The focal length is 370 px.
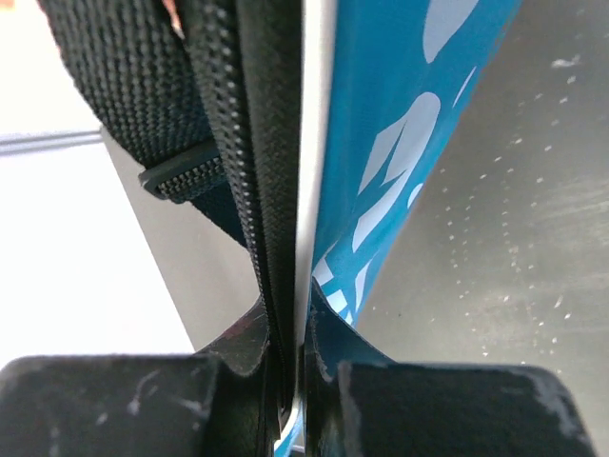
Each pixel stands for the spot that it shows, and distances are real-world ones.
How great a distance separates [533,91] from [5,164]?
36.07 inches

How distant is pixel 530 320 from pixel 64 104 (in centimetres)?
84.8

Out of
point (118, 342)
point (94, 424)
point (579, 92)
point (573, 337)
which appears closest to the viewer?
point (94, 424)

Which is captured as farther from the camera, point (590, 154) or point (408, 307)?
point (408, 307)

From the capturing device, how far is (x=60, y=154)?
0.814 metres

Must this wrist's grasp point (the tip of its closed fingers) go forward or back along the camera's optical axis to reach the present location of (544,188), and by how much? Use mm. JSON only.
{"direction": "forward", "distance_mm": 93}

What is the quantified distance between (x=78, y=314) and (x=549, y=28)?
849mm

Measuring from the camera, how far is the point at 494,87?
24.6 centimetres

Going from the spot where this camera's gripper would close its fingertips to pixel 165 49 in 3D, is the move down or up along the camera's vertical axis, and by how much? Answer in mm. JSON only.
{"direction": "up", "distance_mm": 49}

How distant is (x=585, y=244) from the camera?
0.235 meters

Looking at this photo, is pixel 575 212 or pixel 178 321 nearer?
pixel 575 212

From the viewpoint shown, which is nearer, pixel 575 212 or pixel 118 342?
pixel 575 212

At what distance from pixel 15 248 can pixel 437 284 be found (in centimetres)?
78.6

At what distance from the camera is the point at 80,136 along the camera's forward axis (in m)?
0.837

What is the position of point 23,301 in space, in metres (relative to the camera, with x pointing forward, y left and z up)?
(0.701, 0.535, -0.132)

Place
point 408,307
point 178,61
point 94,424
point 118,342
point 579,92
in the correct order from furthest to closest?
point 118,342 > point 408,307 > point 579,92 > point 178,61 > point 94,424

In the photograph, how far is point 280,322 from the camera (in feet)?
0.303

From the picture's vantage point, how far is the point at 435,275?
32.1cm

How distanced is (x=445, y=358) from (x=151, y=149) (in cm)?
33.4

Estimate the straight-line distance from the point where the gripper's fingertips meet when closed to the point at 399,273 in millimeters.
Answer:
220

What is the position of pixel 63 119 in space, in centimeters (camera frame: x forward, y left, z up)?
(77.4, 50.6, 23.5)

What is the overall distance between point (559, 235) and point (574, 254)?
15mm

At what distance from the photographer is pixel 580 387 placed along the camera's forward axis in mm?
262

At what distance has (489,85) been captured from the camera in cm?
24.7

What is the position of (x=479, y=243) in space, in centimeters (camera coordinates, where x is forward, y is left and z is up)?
(28.5, -13.4, -0.9)

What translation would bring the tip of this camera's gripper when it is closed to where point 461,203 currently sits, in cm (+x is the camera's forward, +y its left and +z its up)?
(13.7, -12.4, 4.2)

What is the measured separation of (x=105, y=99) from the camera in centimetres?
6.3
